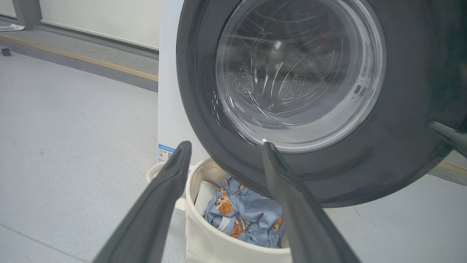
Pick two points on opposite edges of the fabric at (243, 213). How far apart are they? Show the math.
True size ≈ 19.3 cm
Endpoints: (213, 196), (282, 235)
Size in pixels = √((282 − 213)² + (235 − 196)²) = 79 px
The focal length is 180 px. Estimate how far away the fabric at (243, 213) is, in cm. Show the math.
Distance from the camera = focal length × true size ÷ size in pixels = 180 × 19.3 ÷ 79 = 44.0 cm
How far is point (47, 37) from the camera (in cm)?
127.6
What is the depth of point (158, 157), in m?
0.650
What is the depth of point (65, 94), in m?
0.999
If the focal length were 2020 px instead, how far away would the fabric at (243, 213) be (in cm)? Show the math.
Distance from the camera = focal length × true size ÷ size in pixels = 2020 × 19.3 ÷ 79 = 493.5 cm
